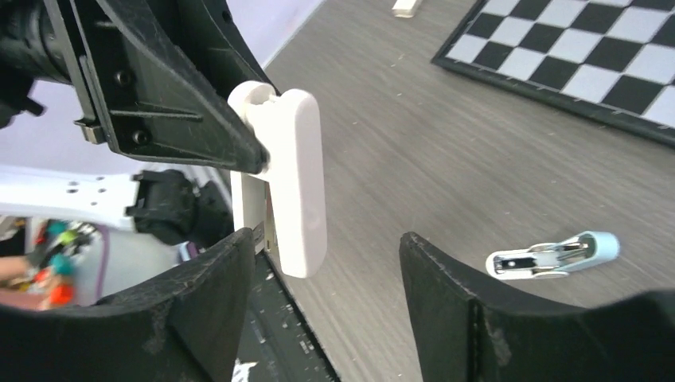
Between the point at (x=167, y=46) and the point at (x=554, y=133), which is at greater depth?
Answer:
point at (x=554, y=133)
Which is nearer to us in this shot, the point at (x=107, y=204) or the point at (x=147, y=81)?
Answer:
point at (x=147, y=81)
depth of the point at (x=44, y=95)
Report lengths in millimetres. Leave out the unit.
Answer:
566
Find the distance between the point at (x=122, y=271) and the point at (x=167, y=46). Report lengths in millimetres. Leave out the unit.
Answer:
633
